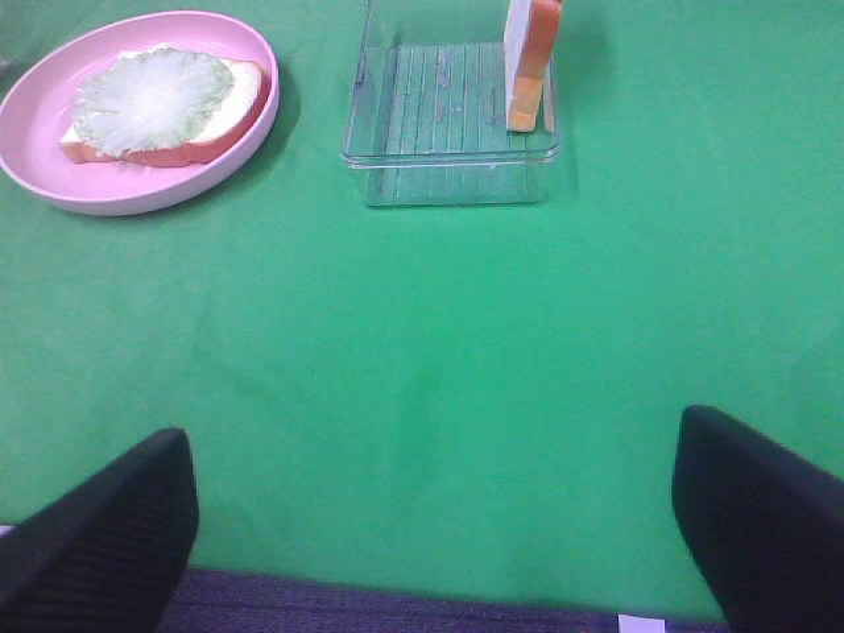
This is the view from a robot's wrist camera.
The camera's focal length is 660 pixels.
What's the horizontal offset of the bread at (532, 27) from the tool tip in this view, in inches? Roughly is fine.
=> right 3 inches
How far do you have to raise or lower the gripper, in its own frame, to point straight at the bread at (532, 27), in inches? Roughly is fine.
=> up 3 inches
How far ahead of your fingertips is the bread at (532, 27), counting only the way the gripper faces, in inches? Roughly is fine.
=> 13 inches
